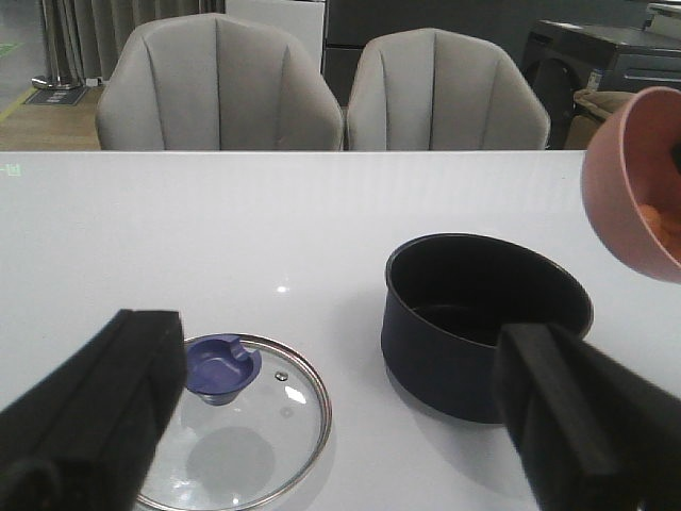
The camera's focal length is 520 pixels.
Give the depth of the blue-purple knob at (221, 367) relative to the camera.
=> 387 mm
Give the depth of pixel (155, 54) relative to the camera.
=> 1052 mm
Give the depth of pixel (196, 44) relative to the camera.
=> 1095 mm
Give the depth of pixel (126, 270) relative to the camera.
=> 571 mm
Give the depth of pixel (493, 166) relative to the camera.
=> 936 mm
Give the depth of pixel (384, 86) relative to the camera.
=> 1185 mm
